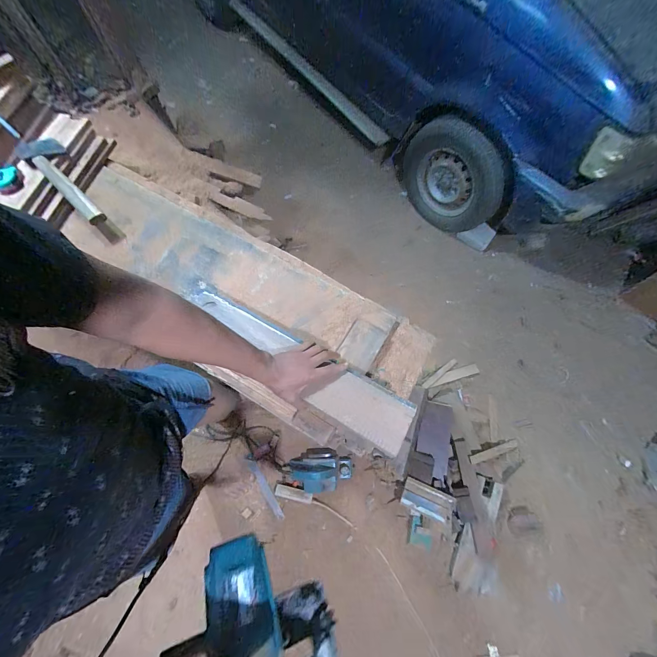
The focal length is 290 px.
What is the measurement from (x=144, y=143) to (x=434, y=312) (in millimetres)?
1741

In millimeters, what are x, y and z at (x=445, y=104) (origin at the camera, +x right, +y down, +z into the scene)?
(512, -981, 1259)

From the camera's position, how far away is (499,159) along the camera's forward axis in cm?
132.5

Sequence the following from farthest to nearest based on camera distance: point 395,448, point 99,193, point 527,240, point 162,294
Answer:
point 527,240
point 99,193
point 395,448
point 162,294

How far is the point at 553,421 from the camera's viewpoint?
5.675 feet

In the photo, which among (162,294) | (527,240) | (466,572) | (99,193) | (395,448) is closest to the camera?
(162,294)

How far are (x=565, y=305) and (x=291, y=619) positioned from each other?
208.3 centimetres

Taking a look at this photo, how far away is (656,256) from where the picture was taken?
5.243 ft

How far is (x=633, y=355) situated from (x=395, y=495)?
157.8 centimetres

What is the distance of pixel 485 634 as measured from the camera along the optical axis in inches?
49.41

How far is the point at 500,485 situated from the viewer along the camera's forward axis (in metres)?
1.305

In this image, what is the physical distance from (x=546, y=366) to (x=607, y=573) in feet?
3.429

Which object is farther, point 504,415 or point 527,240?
point 504,415

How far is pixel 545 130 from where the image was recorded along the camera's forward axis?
1133mm

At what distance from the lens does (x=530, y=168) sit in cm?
125.5

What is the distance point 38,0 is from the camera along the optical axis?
1.577 metres

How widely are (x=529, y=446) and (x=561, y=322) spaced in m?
0.780

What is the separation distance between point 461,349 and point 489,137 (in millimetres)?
1050

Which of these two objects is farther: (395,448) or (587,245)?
(587,245)

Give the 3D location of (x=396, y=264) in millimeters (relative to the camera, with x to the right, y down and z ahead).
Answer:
(450, -424, 1905)

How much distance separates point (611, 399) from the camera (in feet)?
5.364

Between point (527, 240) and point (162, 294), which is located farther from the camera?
point (527, 240)

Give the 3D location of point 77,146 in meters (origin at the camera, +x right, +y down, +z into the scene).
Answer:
(-0.835, -0.606, 0.958)
